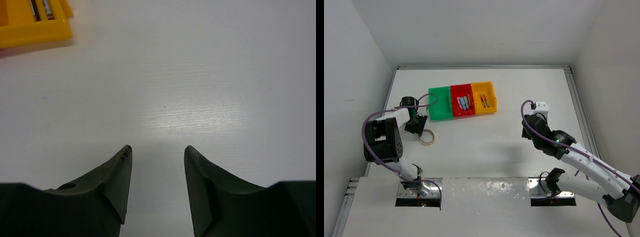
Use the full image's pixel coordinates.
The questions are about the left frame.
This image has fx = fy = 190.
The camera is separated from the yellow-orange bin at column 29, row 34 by 29 centimeters.
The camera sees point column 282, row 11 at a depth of 33 centimeters.
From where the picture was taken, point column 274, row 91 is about 32 centimeters away.
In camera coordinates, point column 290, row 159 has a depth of 31 centimeters.
